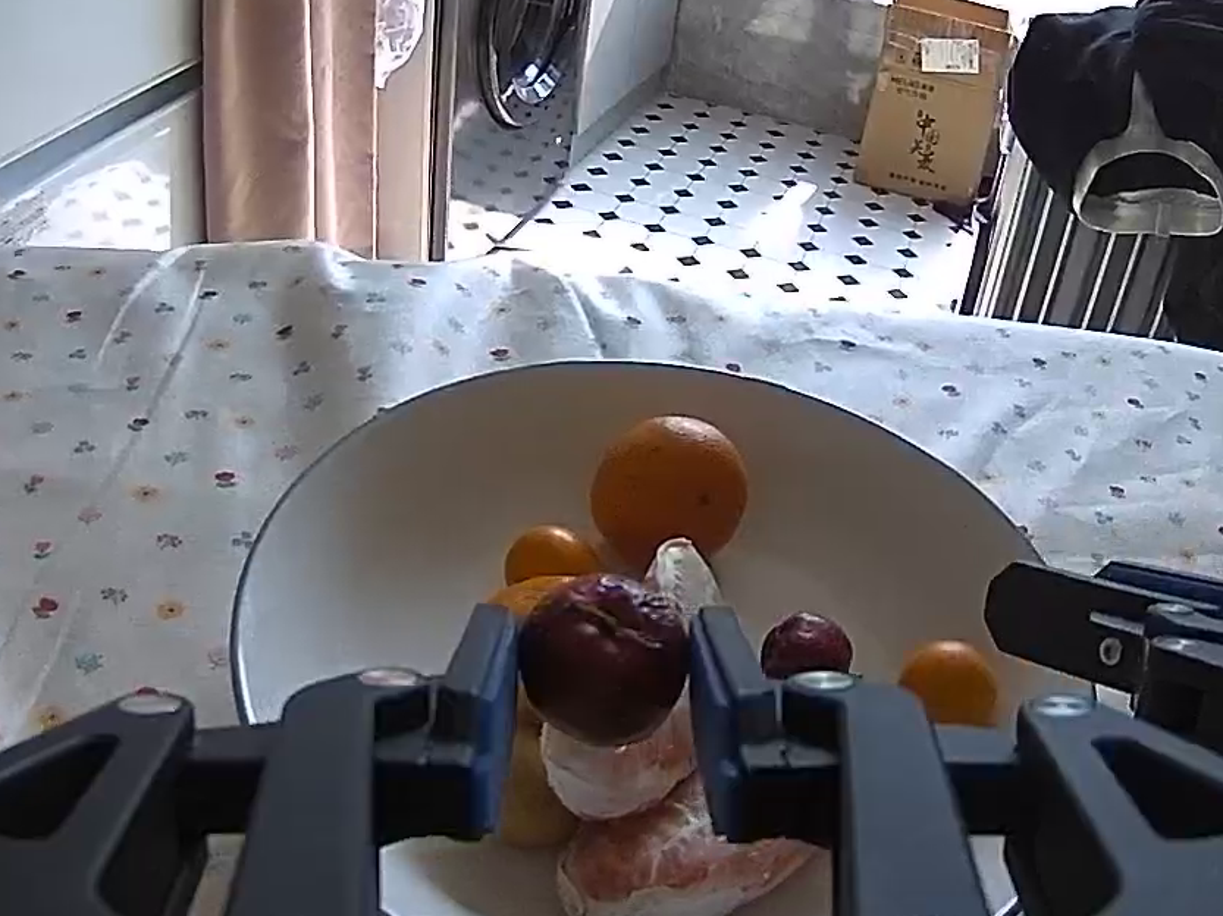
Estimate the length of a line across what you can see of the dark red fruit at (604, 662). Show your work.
True size: about 2.2 cm
Edges: (604, 576), (604, 744)
Size in the image = 744 - 576 = 168 px
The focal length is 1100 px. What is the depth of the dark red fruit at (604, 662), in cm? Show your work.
Depth = focal length * true size / size in the image = 1100 * 2.2 / 168 = 14.4 cm
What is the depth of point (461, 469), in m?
0.304
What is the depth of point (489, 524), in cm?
30.2
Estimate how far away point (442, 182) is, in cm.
172.9
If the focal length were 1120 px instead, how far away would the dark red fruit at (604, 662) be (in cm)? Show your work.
Depth = focal length * true size / size in the image = 1120 * 2.2 / 168 = 14.7 cm
